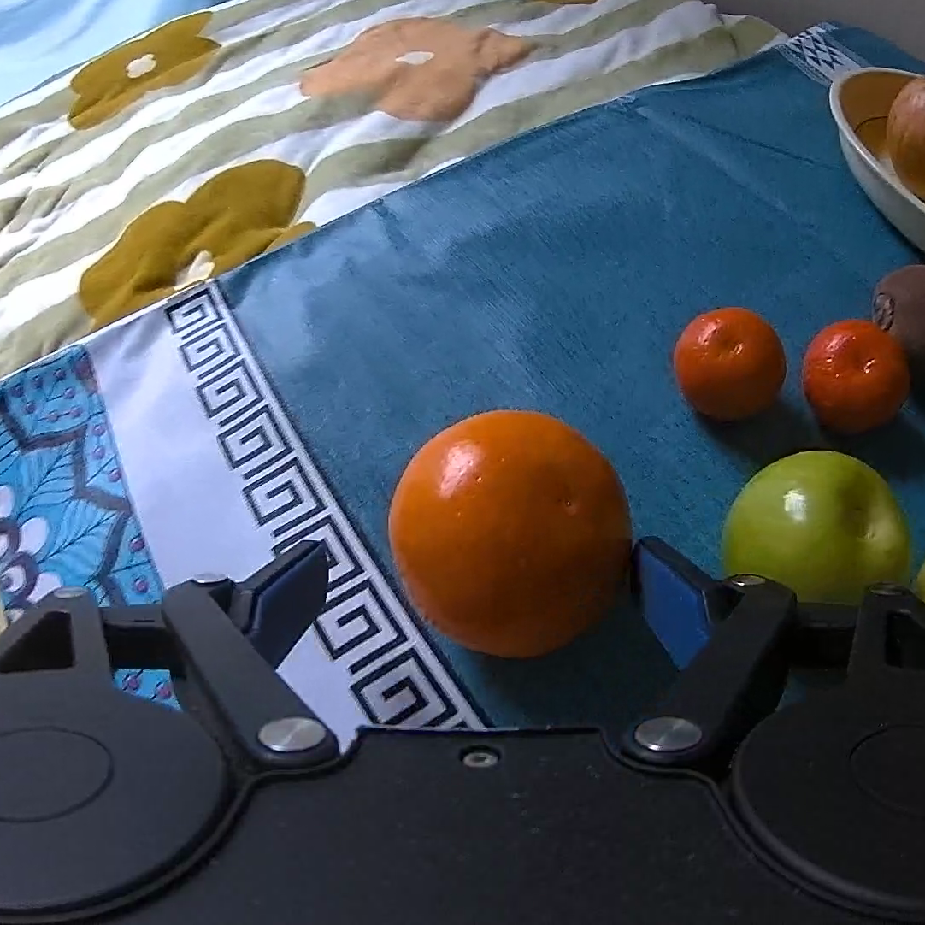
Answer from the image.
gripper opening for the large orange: 0.06 m
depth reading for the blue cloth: 0.25 m
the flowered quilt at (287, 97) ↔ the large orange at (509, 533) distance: 0.74 m
